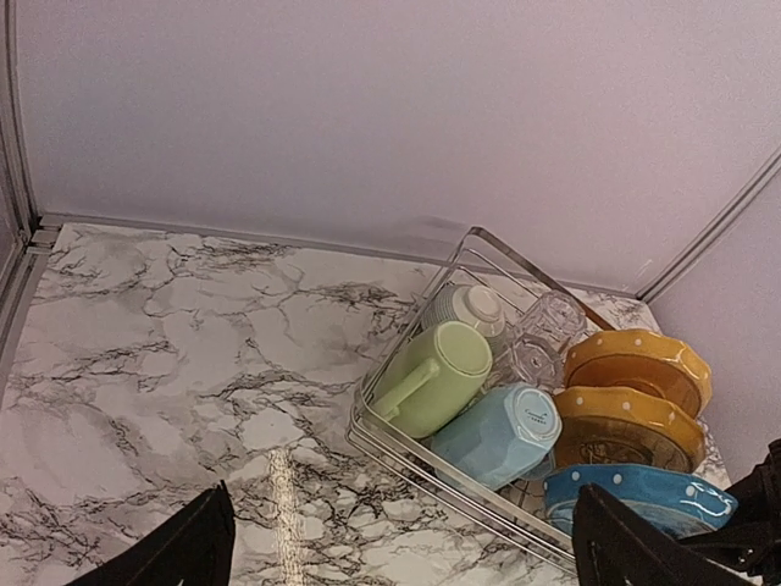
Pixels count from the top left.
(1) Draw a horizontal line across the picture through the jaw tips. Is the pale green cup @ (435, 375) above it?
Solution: Yes
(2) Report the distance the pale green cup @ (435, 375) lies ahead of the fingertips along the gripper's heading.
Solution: Approximately 20.6 cm
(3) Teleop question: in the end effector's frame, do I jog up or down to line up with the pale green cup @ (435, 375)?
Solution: Down
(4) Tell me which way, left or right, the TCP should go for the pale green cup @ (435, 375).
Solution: Right
